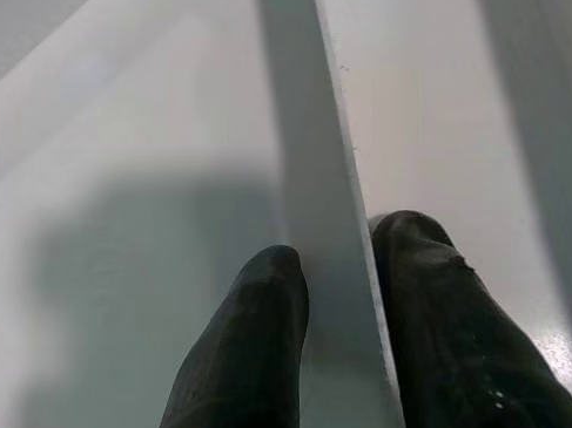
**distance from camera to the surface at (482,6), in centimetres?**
~11.3 centimetres

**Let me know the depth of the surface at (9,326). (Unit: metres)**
~0.139 metres

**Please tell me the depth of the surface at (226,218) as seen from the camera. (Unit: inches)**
~4.8 inches

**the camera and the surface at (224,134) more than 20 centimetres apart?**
no

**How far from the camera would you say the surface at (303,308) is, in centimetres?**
~8.8 centimetres

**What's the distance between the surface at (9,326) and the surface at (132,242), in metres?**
~0.047 metres

